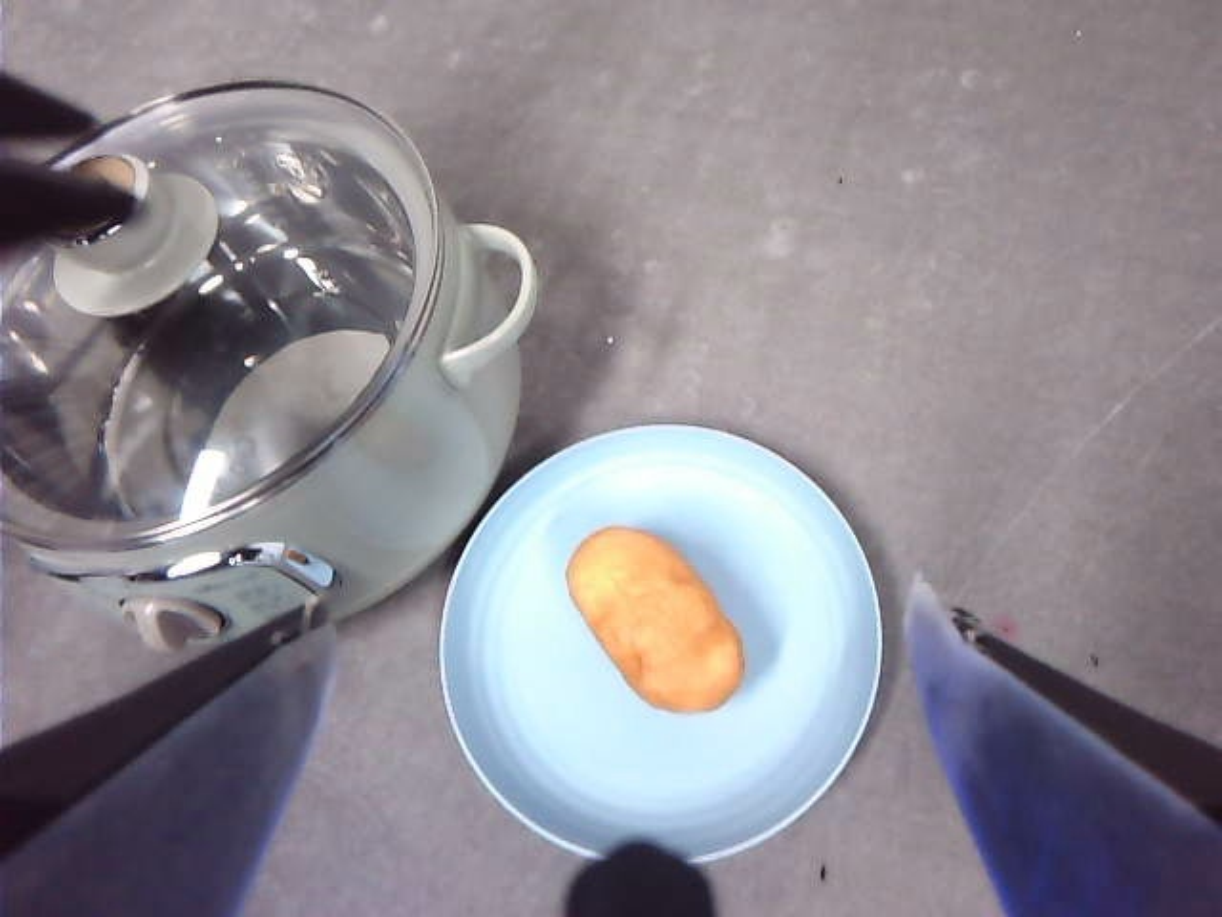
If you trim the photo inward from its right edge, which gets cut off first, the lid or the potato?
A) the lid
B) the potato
B) the potato
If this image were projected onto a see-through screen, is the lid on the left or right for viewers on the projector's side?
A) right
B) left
B) left
